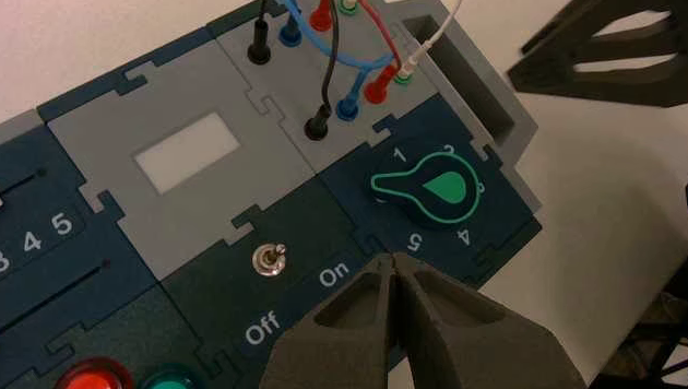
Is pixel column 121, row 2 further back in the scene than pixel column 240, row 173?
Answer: Yes.
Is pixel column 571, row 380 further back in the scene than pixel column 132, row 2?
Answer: No.
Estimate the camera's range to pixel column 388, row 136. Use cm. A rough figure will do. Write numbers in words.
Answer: Twenty-eight centimetres.
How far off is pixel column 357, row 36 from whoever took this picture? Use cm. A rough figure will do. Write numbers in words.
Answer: Twenty-nine centimetres.
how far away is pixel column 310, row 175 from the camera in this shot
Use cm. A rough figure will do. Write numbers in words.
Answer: Twenty-seven centimetres.
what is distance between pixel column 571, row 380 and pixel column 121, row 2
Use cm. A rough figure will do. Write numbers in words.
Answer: Thirty-eight centimetres.
